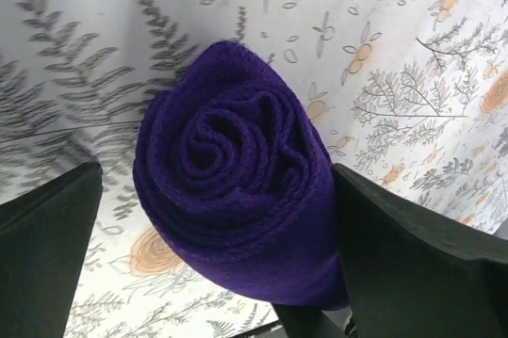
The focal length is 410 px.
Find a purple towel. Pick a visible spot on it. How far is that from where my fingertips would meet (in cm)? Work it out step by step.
Where the fingertips would meet: pixel (211, 171), depth ≈ 14.9 cm
Purple towel: pixel (235, 179), depth ≈ 12.5 cm
Forward = object depth - fingertip depth = 12.5 - 14.9 = -2.4 cm
Right of the fingertips ≈ 0.8 cm
Down from the fingertips ≈ -0.1 cm
Straight-line distance = √(forward² + right² + down²) = √((-2.4)² + 0.8² + (-0.1)²) = 2.5 cm
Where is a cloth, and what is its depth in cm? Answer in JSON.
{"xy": [24, 6], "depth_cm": 10.8}
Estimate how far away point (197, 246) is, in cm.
12.9
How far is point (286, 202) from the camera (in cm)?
12.3
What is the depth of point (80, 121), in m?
0.136
